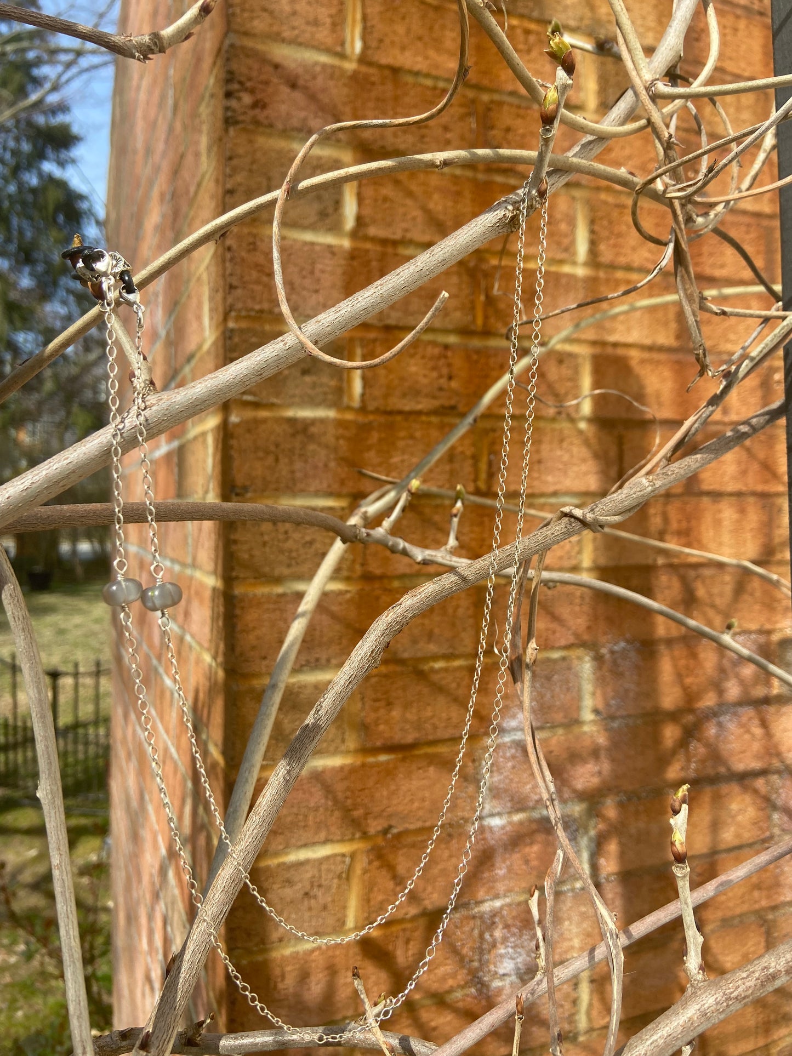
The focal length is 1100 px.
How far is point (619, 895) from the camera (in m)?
1.035
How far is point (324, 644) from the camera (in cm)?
90.9
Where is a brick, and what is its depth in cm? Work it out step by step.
Position in the image: (483, 878)
Edge pixels: (360, 892), (554, 846)
Span in the image = sqrt((554 - 360)^2 + (892 - 846)^2) = 199 px
Real span ≈ 17.5 cm
Distance from the camera = focal length * real span / span in the image = 1100 * 17.5 / 199 = 96.7 cm
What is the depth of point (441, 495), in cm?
95.2
